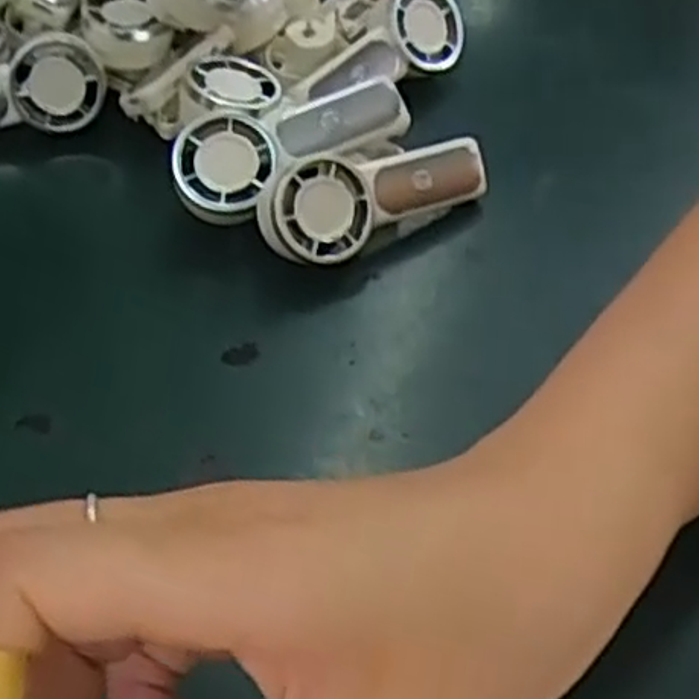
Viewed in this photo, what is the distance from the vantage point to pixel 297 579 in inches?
6.82

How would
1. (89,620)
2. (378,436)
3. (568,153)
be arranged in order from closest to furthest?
(89,620) → (378,436) → (568,153)

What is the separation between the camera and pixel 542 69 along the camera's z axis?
47.9cm

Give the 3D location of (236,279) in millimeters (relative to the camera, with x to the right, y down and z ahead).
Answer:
(-43, -26, 384)

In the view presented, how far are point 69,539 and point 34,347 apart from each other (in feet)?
0.635

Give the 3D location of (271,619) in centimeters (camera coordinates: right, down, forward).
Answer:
(-1.3, 4.4, 16.9)

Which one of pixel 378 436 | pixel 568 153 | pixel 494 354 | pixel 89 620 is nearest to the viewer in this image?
pixel 89 620

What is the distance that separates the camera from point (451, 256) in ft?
1.294

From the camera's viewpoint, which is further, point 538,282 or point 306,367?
point 538,282

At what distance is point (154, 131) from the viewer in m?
0.424

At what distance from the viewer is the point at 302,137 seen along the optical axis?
0.384 meters

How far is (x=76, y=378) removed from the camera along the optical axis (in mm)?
345

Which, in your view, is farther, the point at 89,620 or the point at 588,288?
the point at 588,288

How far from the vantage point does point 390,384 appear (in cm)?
34.8

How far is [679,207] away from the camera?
433 mm

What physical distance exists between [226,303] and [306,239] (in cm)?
4.0

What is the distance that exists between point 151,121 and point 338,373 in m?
0.147

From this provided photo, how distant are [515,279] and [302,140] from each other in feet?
0.322

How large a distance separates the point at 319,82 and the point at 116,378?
0.154 meters

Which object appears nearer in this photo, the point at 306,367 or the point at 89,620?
the point at 89,620

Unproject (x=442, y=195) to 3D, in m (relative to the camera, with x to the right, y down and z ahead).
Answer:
(0.036, -0.059, 0.396)

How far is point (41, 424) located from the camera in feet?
1.083

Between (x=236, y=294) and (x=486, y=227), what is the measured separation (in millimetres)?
104
